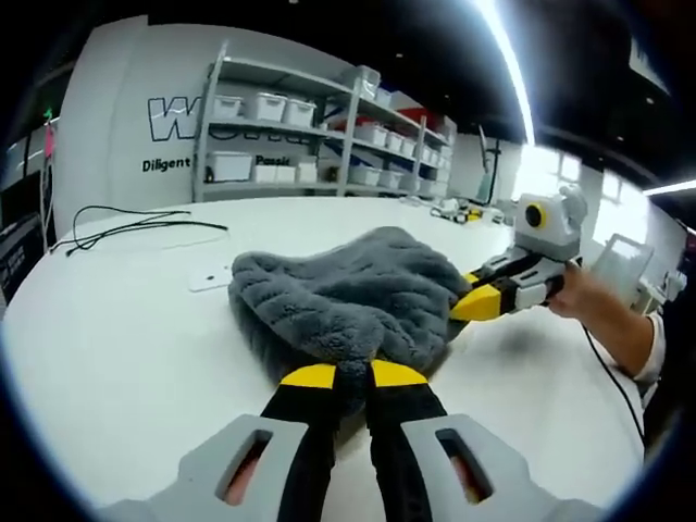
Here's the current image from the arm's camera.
**Question:** Find the distance between the point at 197,128 and the camera.
**Answer:** About 1.60 m.

**Question:** How much further from the camera does the point at 505,109 appear to be than the point at 182,282?
**Answer:** About 2.81 m.

**Question:** Depth-wise, the point at 534,168 or the point at 181,151: which comes first?
**Answer:** The point at 181,151.

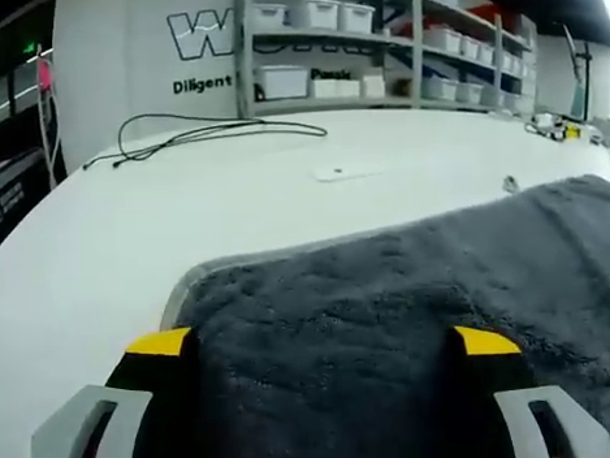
**Question:** Find the distance between the towel seen at 446,293 and the camera.
**Answer:** About 0.14 m.

**Question:** How much further from the camera does the point at 184,13 appear to be than the point at 321,130?
**Answer:** About 1.12 m.

**Question:** Depth-wise, the point at 113,215 or the point at 432,17: which comes first?
**Answer:** The point at 113,215.

